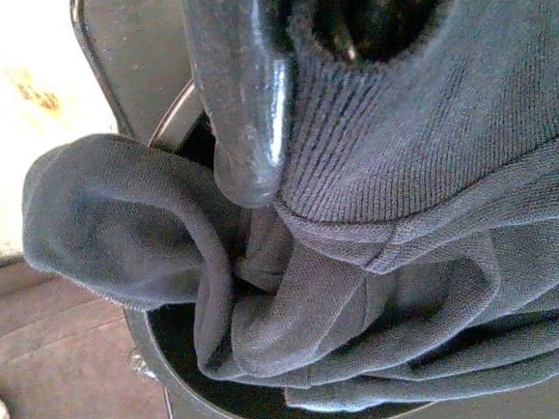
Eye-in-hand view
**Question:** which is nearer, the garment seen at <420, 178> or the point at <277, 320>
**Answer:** The garment seen at <420, 178>.

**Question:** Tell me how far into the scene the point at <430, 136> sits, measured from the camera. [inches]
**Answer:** 3.0 inches.

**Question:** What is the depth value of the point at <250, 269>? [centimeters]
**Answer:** 13.5 centimeters.

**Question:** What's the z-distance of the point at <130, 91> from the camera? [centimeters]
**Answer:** 37.9 centimeters.

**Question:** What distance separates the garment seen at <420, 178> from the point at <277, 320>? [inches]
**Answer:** 2.6 inches.

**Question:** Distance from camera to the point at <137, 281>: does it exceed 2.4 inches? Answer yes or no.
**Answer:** Yes.

